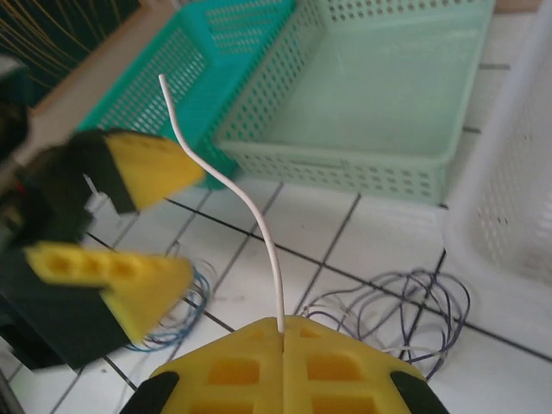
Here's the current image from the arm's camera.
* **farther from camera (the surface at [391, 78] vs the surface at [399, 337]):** the surface at [391, 78]
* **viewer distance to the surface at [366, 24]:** 52.4 cm
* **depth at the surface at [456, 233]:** 20.2 cm
